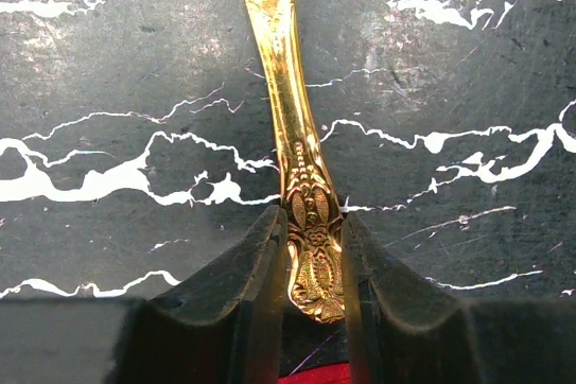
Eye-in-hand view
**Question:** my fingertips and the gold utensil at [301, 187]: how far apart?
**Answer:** 11 mm.

